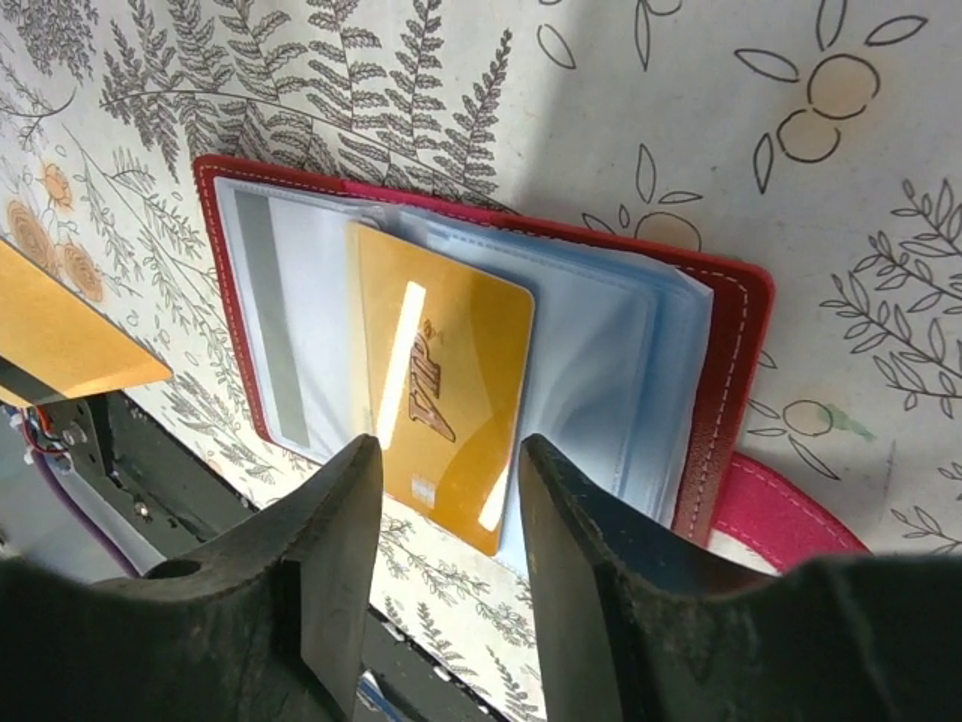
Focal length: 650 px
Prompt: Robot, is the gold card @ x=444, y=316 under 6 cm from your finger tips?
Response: yes

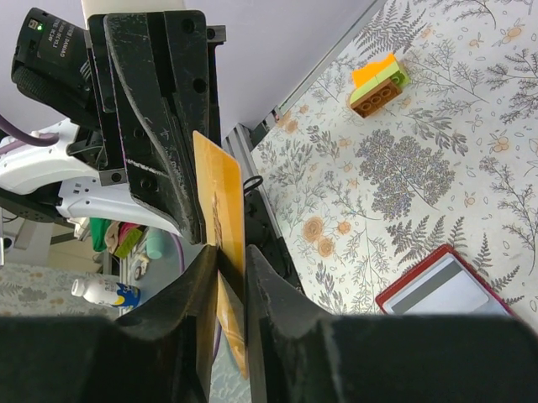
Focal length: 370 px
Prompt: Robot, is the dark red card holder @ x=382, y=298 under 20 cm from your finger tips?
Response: no

